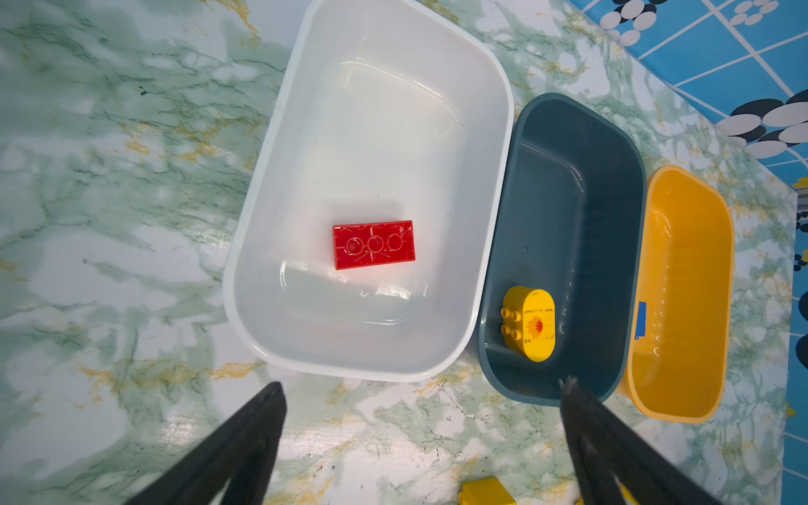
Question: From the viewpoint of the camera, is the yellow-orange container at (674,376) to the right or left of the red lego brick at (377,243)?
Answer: right

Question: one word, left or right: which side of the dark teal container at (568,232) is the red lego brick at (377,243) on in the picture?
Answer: left

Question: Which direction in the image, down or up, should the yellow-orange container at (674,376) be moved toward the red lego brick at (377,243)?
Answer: up

